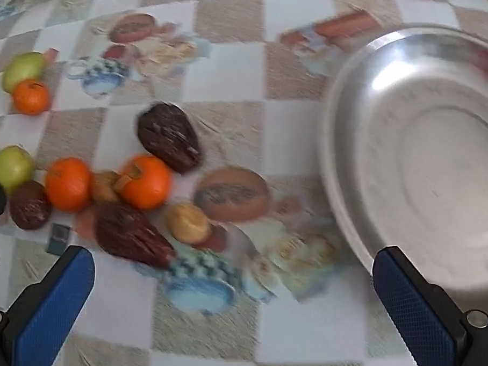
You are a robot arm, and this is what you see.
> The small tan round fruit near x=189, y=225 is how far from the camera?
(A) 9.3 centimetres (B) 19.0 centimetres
B
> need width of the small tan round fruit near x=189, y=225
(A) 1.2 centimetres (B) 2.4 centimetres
B
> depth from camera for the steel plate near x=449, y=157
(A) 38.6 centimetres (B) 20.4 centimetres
B
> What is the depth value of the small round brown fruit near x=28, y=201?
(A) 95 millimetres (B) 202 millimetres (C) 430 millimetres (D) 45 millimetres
B
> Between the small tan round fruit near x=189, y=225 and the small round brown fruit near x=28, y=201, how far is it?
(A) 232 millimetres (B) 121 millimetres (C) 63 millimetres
B
